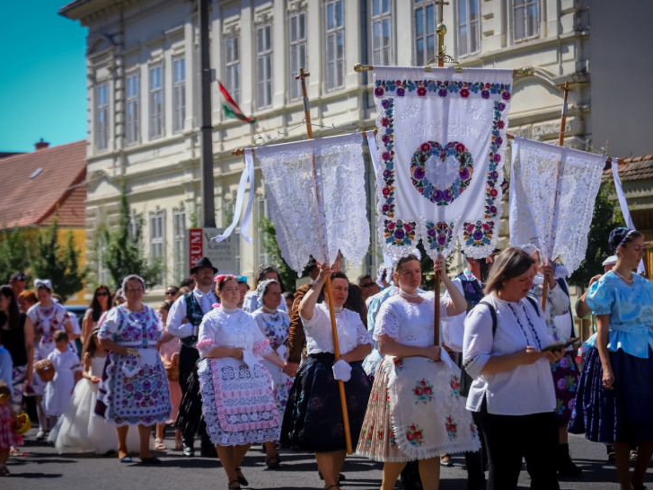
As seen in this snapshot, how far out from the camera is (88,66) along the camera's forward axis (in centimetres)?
3742

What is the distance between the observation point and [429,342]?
8.45m

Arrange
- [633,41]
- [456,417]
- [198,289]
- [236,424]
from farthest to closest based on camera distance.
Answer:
[633,41], [198,289], [236,424], [456,417]

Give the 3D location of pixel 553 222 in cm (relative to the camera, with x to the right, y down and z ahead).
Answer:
(182, -18, 956)

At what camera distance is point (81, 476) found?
11496 mm

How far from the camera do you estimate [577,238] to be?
31.9 ft

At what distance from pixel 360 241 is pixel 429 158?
0.90m

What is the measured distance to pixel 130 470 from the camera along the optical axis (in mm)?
11866

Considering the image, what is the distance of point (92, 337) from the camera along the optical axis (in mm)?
13579

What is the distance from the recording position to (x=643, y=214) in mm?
20178

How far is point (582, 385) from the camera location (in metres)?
8.99

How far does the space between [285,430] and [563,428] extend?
252 cm

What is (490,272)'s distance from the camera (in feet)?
22.9

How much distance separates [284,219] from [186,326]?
11.5 ft

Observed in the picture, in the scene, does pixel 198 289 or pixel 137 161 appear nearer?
pixel 198 289

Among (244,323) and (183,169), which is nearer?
(244,323)

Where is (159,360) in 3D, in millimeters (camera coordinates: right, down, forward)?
(-1799, 1247, 12849)

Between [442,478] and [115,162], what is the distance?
1047 inches

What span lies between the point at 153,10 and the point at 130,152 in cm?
414

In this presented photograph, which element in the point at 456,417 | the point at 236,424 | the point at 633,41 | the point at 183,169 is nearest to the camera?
the point at 456,417

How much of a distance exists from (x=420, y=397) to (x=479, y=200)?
1642 mm

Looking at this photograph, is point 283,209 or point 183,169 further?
point 183,169

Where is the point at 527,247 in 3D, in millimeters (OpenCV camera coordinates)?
(1641, 22, 9761)
